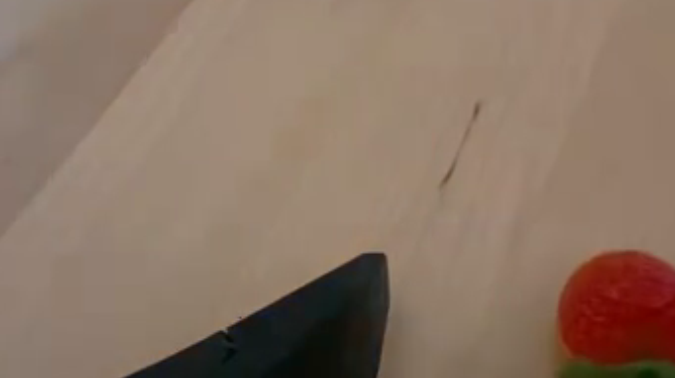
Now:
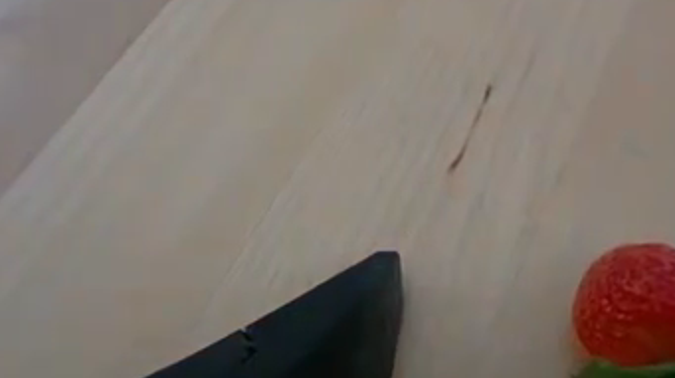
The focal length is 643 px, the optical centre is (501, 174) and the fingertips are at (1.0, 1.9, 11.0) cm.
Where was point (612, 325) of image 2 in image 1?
[592, 327]
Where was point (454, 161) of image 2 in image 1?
[445, 176]
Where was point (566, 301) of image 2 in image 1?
[551, 305]
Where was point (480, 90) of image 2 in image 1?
[468, 108]
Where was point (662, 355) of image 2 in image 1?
[638, 353]
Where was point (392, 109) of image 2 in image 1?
[387, 128]
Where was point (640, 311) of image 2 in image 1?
[617, 314]
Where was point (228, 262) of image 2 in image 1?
[236, 272]
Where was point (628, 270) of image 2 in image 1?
[606, 276]
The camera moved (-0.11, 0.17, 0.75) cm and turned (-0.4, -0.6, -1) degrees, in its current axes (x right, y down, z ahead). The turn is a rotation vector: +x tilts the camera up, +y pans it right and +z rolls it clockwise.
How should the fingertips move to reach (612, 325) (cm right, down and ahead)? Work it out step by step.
Match in image 1: (592, 327)
Lens distortion: small
Corrected for the turn = (592, 327) rotated by (0.4, 0.6, 1) degrees = (596, 324)
Shift in x = 596 - 612 = -16 px
Pixels from centre = 596 - 501 = 95 px
Depth = (focal length · move right - pixels from centre · move ahead) / shift = (643 · (-0.11) - 95 · 0.75) / (-16) = (-70.73 - 71.25) / (-16) = -141.98 / (-16) = 8.9 cm
Right of the camera = (x - centre x) · depth / focal length = (612 - 501) · 8.9 / 643 = 1.5 cm
Down from the camera = (y - centre y) · depth / focal length = (325 - 174) · 8.9 / 643 = 2.1 cm
From the fingertips = (right, down, depth) - fingertips = (1.5, 2.1, 8.9) - (1.0, 1.9, 11.0) = (0.5, 0.2, -2.1) cm
Would the fingertips close on that exact spot? yes
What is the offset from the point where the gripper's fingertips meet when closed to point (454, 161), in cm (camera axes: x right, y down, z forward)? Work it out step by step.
Match in image 1: (445, 176)
Lens distortion: small
Corrected for the turn = (445, 176) rotated by (0.4, 0.6, 1) degrees = (452, 171)
Shift in y = 171 - 161 = 10 px
Pixels from centre = 171 - 174 = -3 px
Depth = (focal length · move down - pixels from centre · move ahead) / shift = (643 · 0.17 - (-3) · 0.75) / 10 = (109.31 - (-2.25)) / 10 = 111.56 / 10 = 11.2 cm
Right of the camera = (x - centre x) · depth / focal length = (454 - 501) · 11.2 / 643 = -0.8 cm
Down from the camera = (y - centre y) · depth / focal length = (161 - 174) · 11.2 / 643 = -0.2 cm
From the fingertips = (right, down, depth) - fingertips = (-0.8, -0.2, 11.2) - (1.0, 1.9, 11.0) = (-1.8, -2.1, 0.2) cm
Would the fingertips close on that exact spot? no
